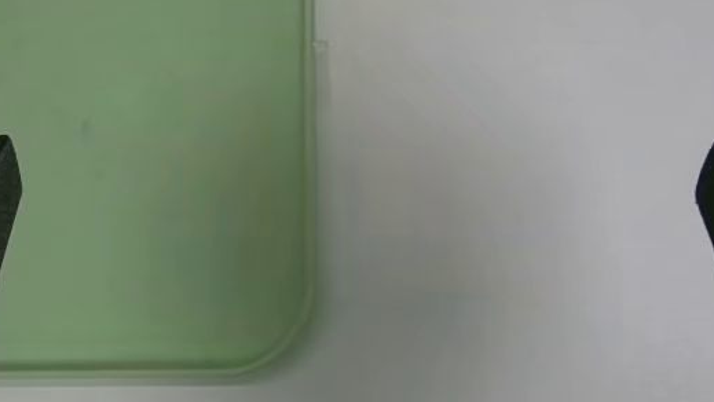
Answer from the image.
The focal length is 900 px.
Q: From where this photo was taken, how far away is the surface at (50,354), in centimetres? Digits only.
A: 37.4
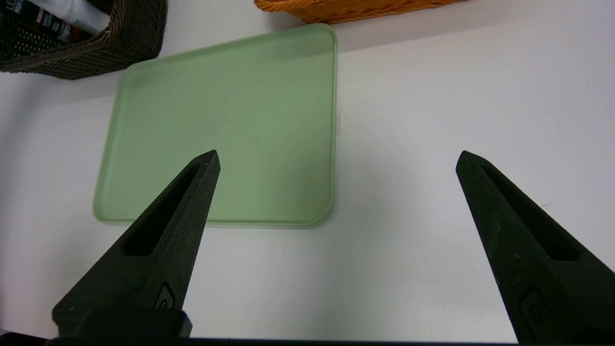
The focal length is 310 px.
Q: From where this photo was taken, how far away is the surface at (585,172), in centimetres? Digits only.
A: 28.2
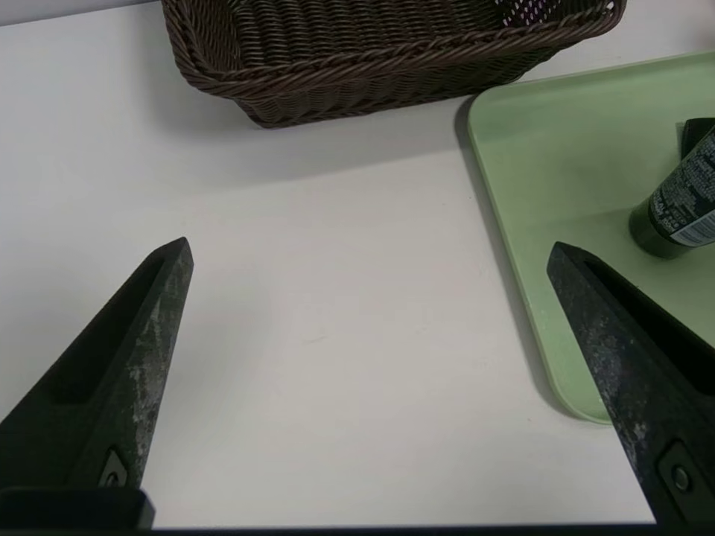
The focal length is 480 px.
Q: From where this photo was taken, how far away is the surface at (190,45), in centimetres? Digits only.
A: 29.9
